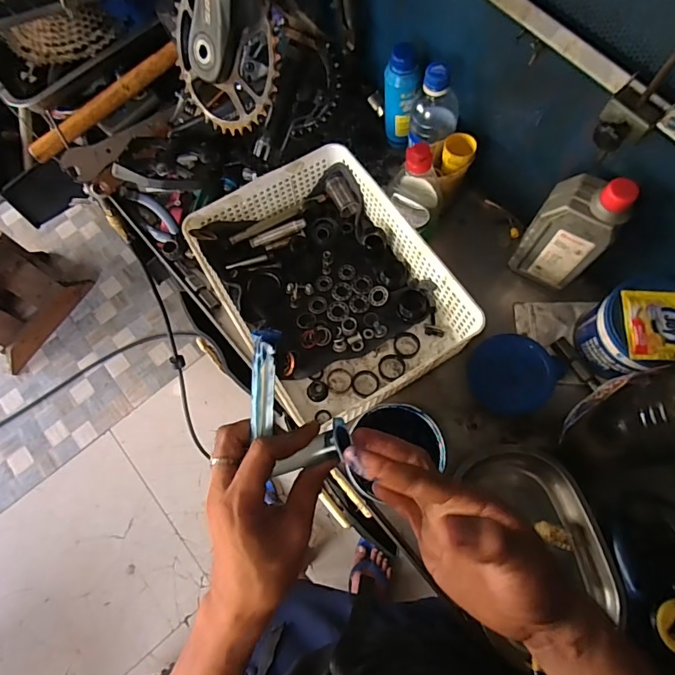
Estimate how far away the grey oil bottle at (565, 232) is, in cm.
52.4
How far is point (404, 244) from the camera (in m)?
0.55
